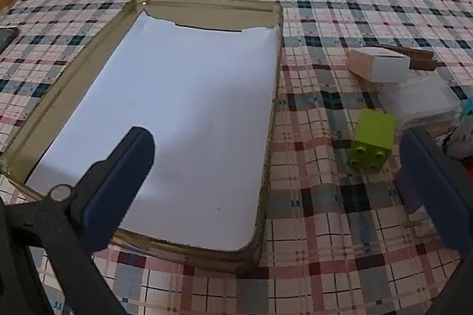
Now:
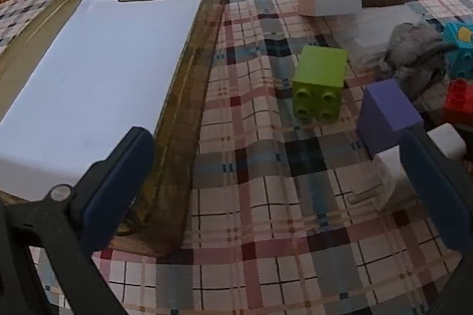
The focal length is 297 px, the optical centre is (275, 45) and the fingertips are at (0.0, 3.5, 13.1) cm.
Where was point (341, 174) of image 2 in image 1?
[381, 214]
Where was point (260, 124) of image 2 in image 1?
[322, 170]
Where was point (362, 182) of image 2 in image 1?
[396, 221]
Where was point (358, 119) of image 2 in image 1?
[396, 172]
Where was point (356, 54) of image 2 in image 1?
[396, 116]
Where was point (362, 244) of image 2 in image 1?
[393, 266]
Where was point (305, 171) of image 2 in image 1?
[355, 209]
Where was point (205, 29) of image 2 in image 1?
[277, 79]
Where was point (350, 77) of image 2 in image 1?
[394, 138]
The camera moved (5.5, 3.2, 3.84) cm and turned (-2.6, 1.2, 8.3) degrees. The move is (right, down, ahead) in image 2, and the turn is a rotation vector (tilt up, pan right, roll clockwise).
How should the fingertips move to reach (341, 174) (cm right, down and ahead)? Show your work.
Same point in image 1: (381, 214)
Lens distortion: too large to triangulate
Depth by eye ≈ 15.6 cm
Right of the camera ≈ 3.8 cm
Down from the camera ≈ 7.4 cm
From the fingertips = (right, down, depth) − fingertips = (3.8, 7.4, 15.6) − (0.0, 3.5, 13.1) = (3.8, 3.9, 2.5) cm
Is that point where the fingertips would close? no
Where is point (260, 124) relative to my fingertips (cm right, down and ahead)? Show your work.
Same point in image 1: (322, 170)
Lens distortion: too large to triangulate
Depth by eye ≈ 18.5 cm
Right of the camera ≈ -1.0 cm
Down from the camera ≈ 5.1 cm
From the fingertips = (right, down, depth) − fingertips = (-1.0, 5.1, 18.5) − (0.0, 3.5, 13.1) = (-1.0, 1.6, 5.4) cm
Is that point where the fingertips would close? no
